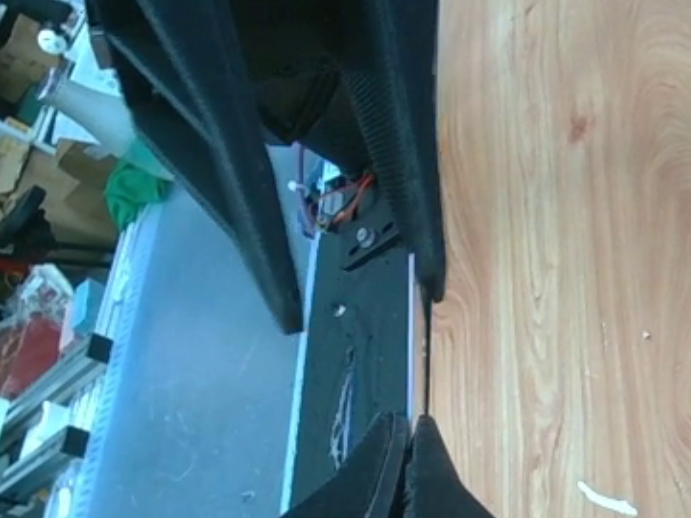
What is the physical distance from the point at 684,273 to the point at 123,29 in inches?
10.02

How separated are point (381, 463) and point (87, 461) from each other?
2.588ft

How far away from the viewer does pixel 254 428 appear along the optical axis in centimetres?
58.8

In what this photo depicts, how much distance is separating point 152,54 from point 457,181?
35.7cm

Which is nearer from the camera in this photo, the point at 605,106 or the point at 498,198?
the point at 605,106

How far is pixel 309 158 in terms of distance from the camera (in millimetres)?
702

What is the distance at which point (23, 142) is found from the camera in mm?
4171

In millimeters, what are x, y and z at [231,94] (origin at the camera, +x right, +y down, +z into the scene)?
(-20, -30, 158)

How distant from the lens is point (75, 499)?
81.0cm

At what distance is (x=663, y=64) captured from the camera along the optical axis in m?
0.412

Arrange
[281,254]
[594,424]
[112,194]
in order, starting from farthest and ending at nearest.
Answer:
[112,194] > [594,424] > [281,254]

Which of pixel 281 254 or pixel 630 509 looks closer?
pixel 281 254

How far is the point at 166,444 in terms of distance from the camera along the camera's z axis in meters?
0.703

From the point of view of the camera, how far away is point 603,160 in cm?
41.7

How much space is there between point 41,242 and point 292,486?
3542 millimetres

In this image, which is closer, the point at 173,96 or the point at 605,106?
the point at 173,96

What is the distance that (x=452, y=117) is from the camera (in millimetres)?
561

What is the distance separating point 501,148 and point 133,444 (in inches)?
18.08

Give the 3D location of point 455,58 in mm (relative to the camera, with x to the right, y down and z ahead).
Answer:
(80, -141, 589)

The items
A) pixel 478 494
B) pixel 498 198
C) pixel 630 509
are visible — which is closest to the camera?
pixel 630 509

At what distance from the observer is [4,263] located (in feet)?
13.356

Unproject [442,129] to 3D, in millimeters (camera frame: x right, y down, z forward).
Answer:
(68, -87, 565)

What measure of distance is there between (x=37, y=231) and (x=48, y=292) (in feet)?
1.439
